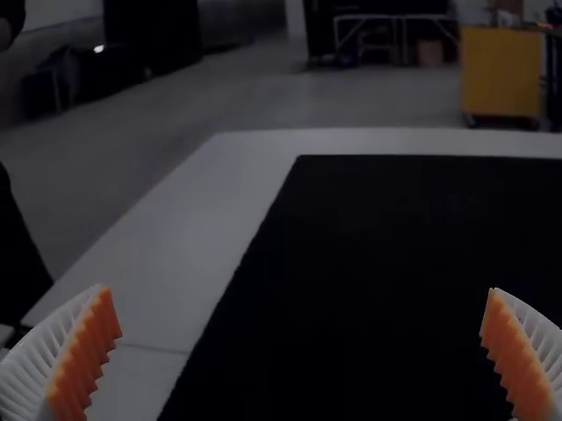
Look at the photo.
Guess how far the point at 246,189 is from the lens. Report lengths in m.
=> Approx. 0.80 metres
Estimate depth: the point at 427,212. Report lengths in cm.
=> Approx. 65 centimetres
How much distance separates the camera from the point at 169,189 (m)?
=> Approx. 0.83 metres
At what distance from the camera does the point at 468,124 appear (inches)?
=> Approx. 147 inches
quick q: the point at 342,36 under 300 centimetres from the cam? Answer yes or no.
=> No
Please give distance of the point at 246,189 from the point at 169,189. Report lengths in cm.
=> Approx. 15 centimetres
